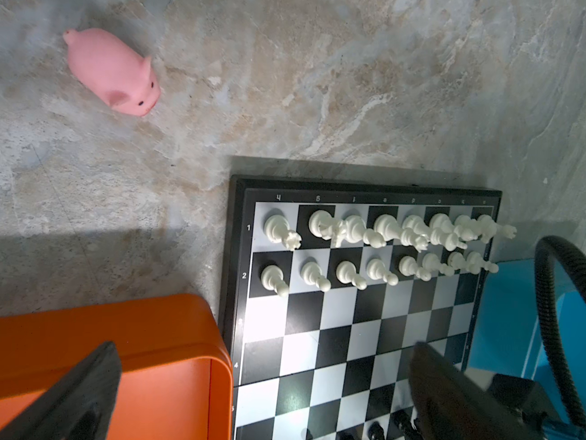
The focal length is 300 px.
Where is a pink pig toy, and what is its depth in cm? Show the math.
Pixel: (111, 71)
Edges: (95, 94), (125, 43)
Span in pixels = sqrt((125 - 95)^2 + (94 - 43)^2) = 59 px
True span ≈ 2.8 cm
Distance from the camera = focal length * true span / span in pixels = 300 * 2.8 / 59 = 14.2 cm
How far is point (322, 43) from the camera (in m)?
0.221
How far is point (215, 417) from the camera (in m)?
0.207
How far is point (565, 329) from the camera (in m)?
0.415
